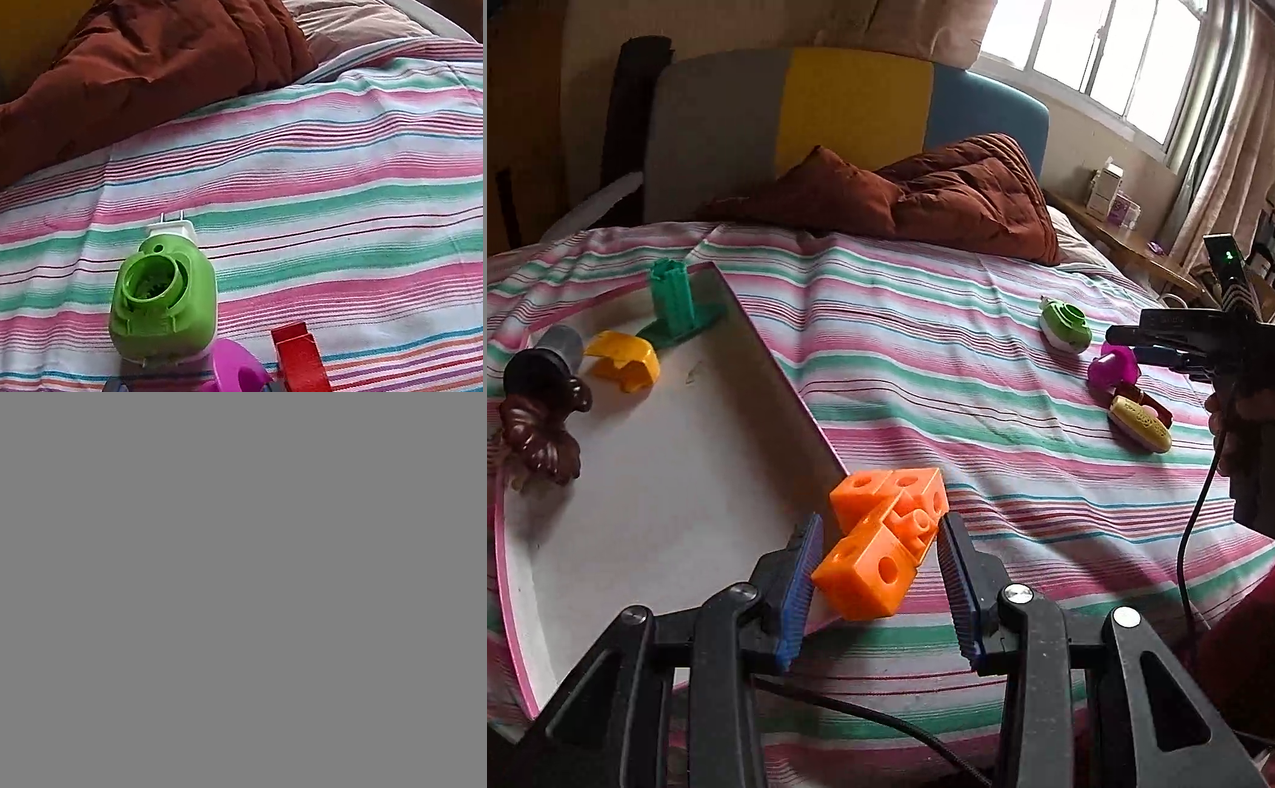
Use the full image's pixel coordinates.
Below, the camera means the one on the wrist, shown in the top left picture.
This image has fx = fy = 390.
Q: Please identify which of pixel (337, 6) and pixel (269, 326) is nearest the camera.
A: pixel (269, 326)
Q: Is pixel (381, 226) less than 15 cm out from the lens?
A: no
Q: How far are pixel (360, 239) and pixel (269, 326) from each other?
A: ~7.2 cm
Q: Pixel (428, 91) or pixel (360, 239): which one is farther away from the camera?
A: pixel (428, 91)
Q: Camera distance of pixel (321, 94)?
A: ~31.7 cm
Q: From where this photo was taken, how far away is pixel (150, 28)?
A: ~34.6 cm
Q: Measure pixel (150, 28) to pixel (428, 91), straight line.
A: ~25.7 cm
